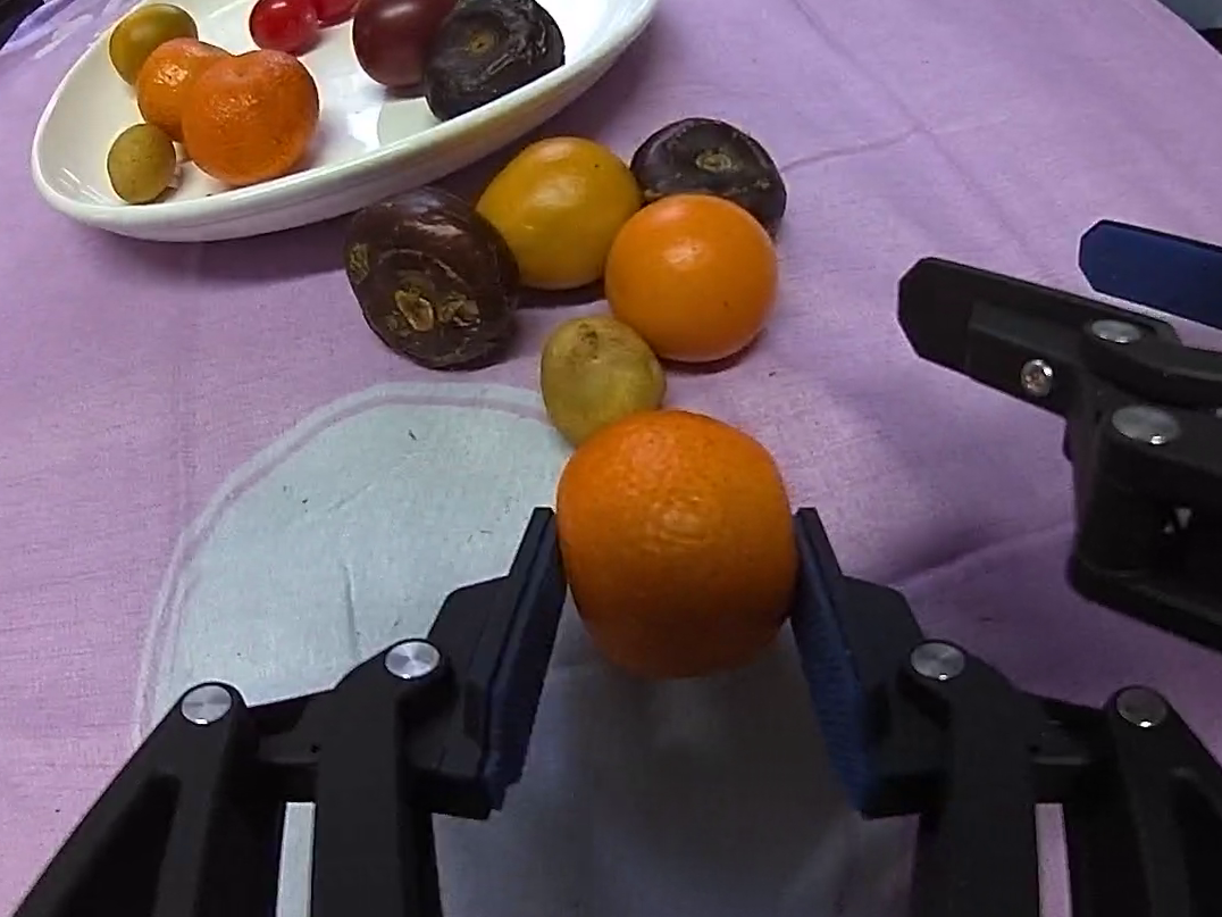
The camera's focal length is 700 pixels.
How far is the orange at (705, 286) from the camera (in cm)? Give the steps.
Actual size ≈ 3.8 cm
Edge pixels: (632, 215), (756, 335)
Size in the image = √((756 - 632)² + (335 - 215)²) = 173 px
Depth = focal length × actual size / size in the image = 700 × 3.8 / 173 = 15.4 cm
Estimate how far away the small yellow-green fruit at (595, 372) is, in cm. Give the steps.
Actual size ≈ 2.4 cm
Edge pixels: (542, 398), (649, 347)
Size in the image = √((649 - 542)² + (398 - 347)²) = 119 px
Depth = focal length × actual size / size in the image = 700 × 2.4 / 119 = 14.1 cm
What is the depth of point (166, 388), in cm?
15.3
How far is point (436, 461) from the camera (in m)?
0.147
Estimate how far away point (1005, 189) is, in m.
0.206
